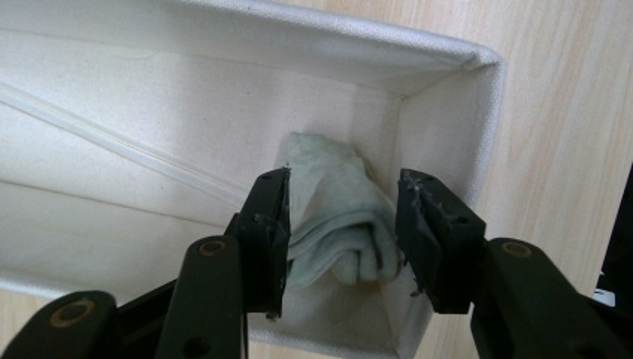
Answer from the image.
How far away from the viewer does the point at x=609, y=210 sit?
19.2 cm.
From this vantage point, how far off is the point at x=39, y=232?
15.2 cm.
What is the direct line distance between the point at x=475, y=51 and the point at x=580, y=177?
15.5 cm.
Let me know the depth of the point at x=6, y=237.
14.1 cm.
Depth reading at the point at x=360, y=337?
11.0 cm.
